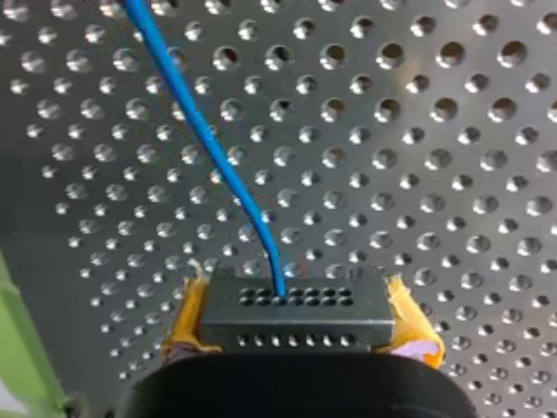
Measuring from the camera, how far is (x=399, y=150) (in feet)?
0.669

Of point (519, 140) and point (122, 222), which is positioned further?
point (122, 222)

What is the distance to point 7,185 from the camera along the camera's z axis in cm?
25.2

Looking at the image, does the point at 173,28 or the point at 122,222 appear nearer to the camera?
the point at 173,28

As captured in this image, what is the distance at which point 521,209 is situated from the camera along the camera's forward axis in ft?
0.683

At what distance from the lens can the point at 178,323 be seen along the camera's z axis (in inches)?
4.64

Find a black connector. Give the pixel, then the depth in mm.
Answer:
[296,317], 110 mm

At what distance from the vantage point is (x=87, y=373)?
1.068 ft

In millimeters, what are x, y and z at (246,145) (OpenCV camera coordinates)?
(-13, -26, 216)

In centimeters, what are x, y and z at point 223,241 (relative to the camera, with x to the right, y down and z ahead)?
(-2.6, 1.5, 24.6)

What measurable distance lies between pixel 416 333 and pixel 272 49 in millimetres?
121

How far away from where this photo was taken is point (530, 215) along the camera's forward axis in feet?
0.685

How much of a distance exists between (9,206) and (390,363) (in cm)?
23.3

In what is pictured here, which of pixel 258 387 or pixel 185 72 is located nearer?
pixel 258 387

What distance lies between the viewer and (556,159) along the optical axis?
0.648 ft

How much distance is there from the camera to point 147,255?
0.260 meters

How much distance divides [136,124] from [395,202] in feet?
0.370

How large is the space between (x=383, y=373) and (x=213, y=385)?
2.6 cm

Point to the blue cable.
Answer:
[204, 138]
